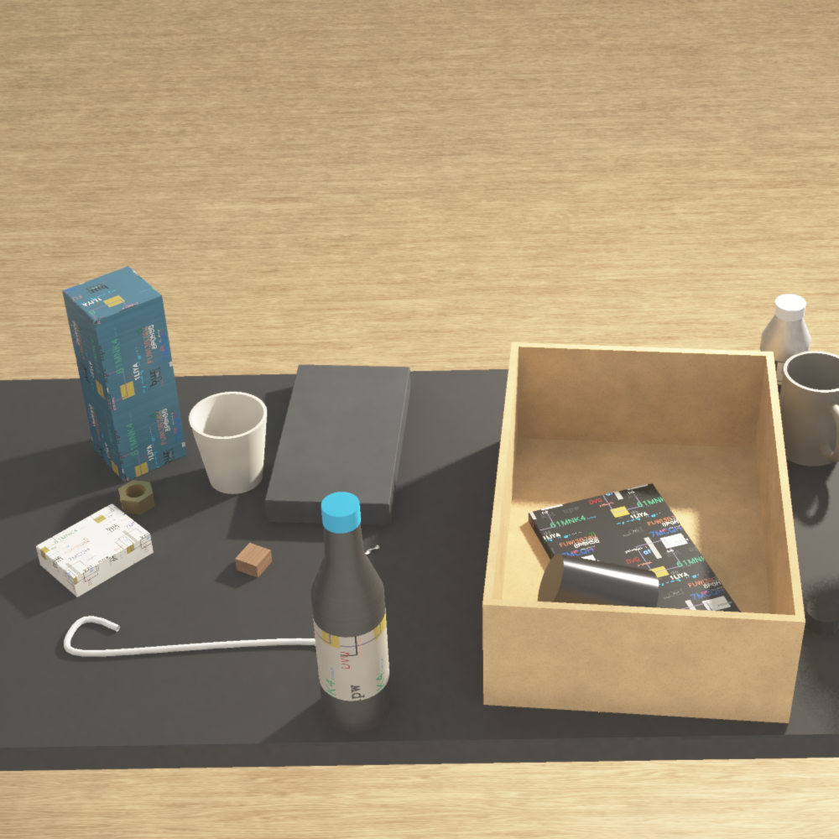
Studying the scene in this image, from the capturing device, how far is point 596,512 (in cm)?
154.2

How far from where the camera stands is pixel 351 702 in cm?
132.2

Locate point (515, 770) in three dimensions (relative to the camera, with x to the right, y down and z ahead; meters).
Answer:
(0.133, 0.484, 2.172)

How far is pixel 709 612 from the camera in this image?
4.194 ft

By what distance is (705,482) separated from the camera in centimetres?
158.9

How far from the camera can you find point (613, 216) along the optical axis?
3362 millimetres

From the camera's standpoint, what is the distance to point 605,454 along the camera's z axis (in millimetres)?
1631

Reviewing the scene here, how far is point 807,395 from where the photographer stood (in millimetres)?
1561

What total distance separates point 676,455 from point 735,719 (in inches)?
14.10

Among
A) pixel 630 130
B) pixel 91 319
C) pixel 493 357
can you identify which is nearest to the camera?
pixel 91 319

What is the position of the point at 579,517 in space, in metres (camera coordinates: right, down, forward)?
(0.156, 0.095, 1.537)

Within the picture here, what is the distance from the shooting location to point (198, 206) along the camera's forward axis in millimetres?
3450

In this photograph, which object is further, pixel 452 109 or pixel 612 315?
pixel 452 109

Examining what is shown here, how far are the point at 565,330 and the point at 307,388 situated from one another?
4.564ft

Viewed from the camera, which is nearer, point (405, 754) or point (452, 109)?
point (405, 754)

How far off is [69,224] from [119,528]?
2.006 metres

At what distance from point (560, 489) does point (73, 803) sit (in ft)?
3.116
